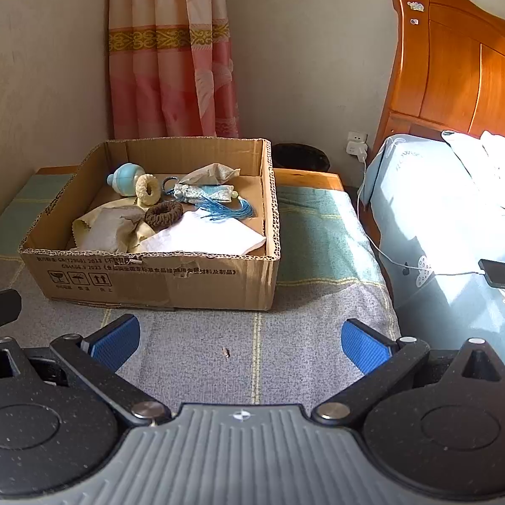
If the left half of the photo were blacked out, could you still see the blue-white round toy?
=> No
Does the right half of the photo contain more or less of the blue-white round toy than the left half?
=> Less
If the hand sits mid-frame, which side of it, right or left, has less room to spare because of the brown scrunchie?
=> Left
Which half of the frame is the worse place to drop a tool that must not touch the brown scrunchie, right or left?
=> Left
